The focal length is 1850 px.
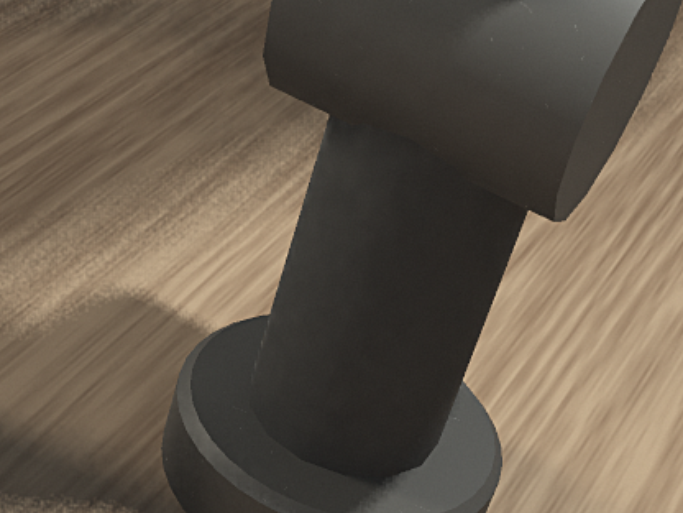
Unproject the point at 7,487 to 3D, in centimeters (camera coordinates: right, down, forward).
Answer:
(-11.5, 7.9, 62.9)

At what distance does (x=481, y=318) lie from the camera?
614 mm

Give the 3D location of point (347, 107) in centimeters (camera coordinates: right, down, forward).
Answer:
(0.2, -4.5, 56.1)

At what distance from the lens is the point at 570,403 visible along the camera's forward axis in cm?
75.6

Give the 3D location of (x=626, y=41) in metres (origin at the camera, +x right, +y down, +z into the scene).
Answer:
(0.079, -0.060, 0.522)

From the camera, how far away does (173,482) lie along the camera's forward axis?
2.108 feet

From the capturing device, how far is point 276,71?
0.56 m

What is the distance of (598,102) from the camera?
0.53 meters

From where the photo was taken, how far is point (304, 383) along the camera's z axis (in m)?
0.61

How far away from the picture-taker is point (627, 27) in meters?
0.52

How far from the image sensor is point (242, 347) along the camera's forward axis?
67.0 cm

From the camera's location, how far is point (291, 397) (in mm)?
621
